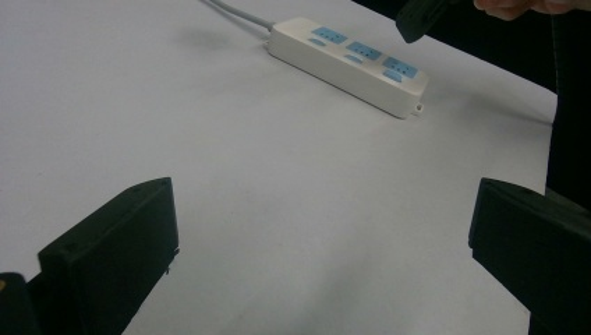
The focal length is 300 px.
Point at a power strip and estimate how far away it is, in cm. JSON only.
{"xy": [365, 73], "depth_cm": 28.7}
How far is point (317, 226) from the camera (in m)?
0.18
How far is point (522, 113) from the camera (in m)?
0.38
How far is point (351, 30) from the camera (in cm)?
45.3
